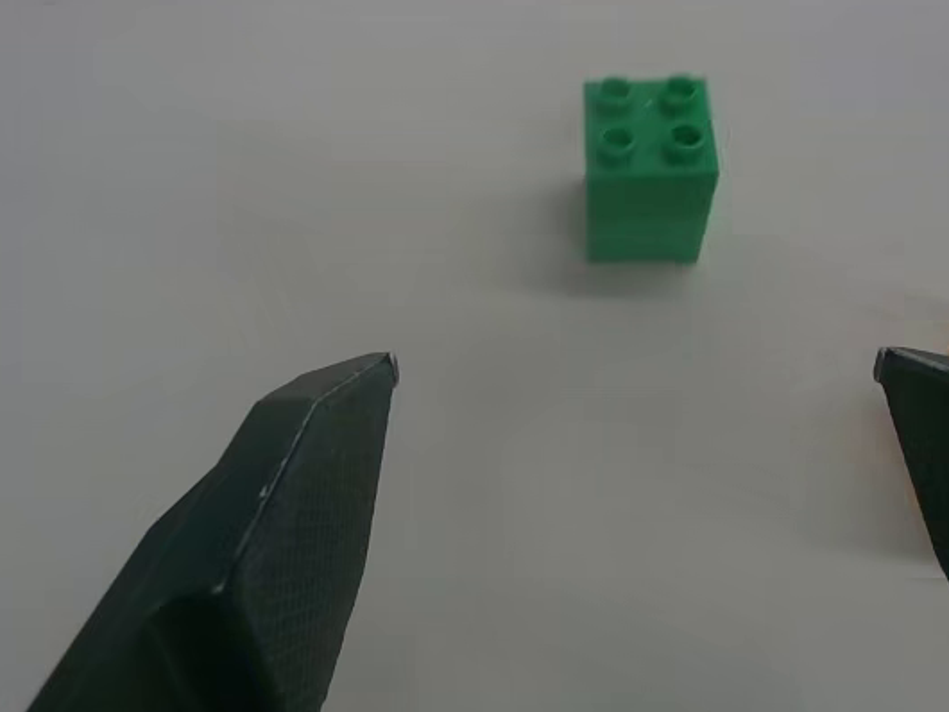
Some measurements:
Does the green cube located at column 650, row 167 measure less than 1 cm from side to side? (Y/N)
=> N
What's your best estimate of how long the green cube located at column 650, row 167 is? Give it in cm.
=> Around 4.4 cm
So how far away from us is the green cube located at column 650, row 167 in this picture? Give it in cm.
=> Around 15.4 cm
